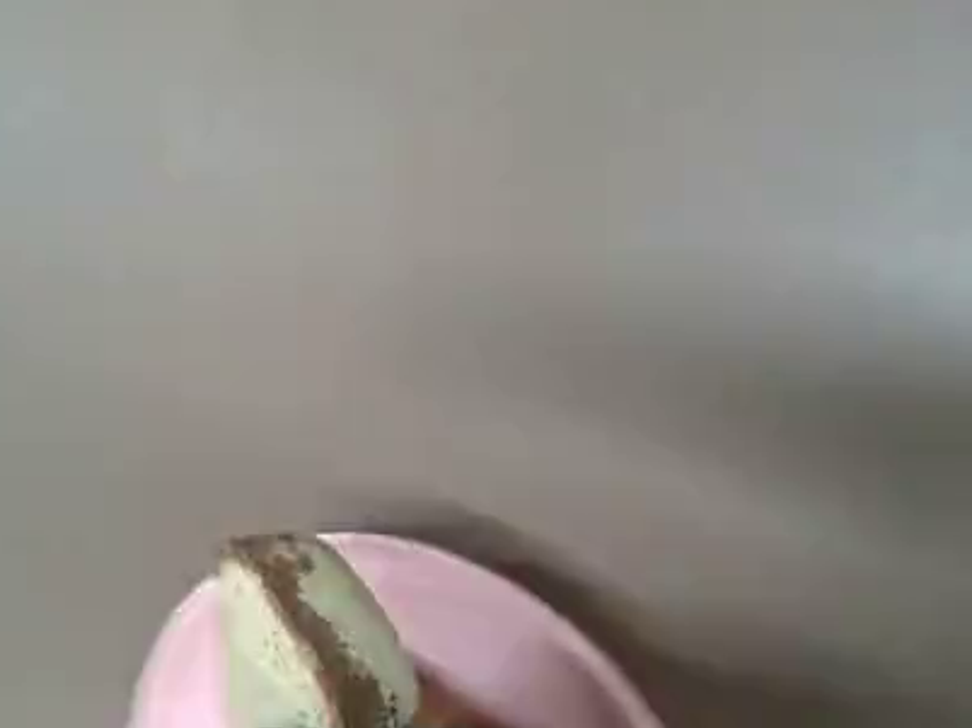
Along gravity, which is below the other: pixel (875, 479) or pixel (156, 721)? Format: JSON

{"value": "pixel (875, 479)"}

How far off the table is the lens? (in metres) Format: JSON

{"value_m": 0.242}

